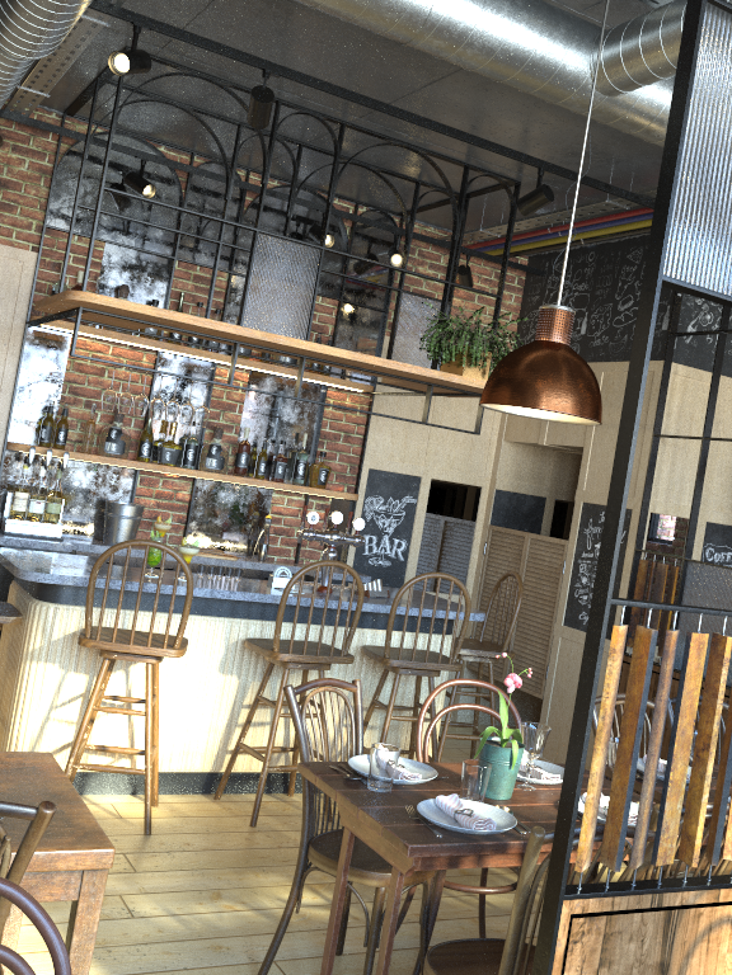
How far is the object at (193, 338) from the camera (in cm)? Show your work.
Edges: (197, 302), (194, 347)
Physical size ≈ 27.2 cm
Size in pixels = √((197 − 194)² + (347 − 302)²) = 45 px
Focal length ≈ 1120 px
Distance = focal length × physical size / size in pixels = 1120 × 27.2 / 45 = 677.0 cm
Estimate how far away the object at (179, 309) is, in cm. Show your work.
Edges: (180, 291), (177, 342)
Physical size ≈ 30.5 cm
Size in pixels = √((180 − 177)² + (342 − 291)²) = 51 px
Distance = focal length × physical size / size in pixels = 1120 × 30.5 / 51 = 669.8 cm
